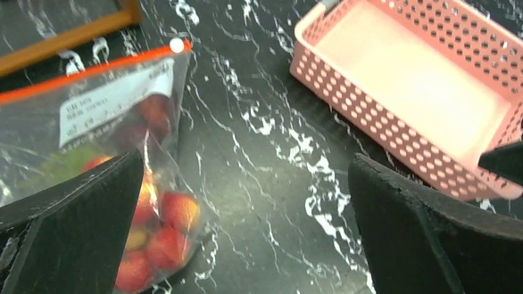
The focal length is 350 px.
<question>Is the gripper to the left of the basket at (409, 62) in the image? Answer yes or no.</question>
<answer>yes</answer>
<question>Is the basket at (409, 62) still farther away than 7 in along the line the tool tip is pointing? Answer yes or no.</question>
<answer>yes</answer>
